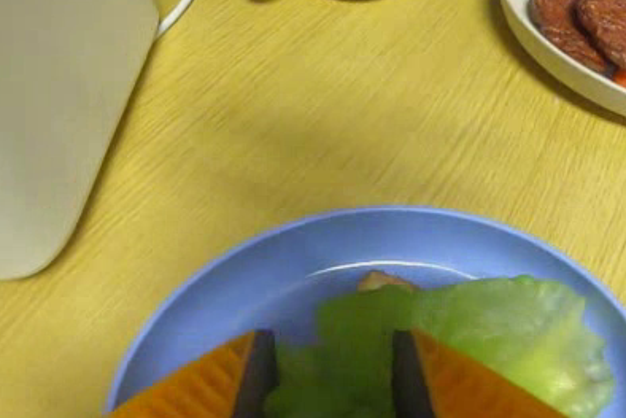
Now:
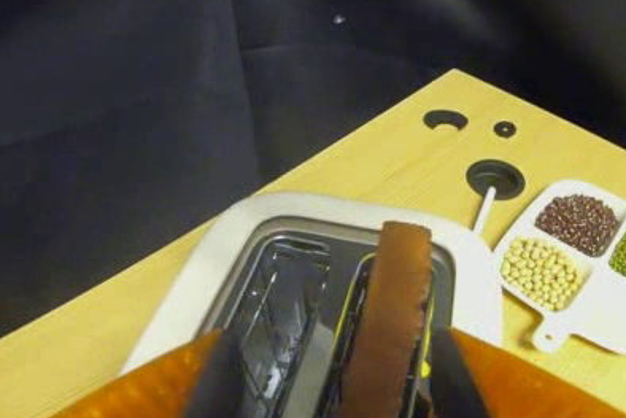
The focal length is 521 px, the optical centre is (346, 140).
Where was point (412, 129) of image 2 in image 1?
out of view
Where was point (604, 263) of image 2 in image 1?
out of view
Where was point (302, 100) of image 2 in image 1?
out of view
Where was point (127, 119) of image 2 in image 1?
out of view
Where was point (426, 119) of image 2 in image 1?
out of view
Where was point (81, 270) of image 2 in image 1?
out of view
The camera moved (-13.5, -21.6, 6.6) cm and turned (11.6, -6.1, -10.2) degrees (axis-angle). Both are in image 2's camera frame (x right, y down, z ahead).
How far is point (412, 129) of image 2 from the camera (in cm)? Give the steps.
In image 1: out of view, so can't triangulate
Depth: about 53.2 cm
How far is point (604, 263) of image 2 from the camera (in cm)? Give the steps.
In image 1: out of view, so can't triangulate
Depth: about 36.4 cm
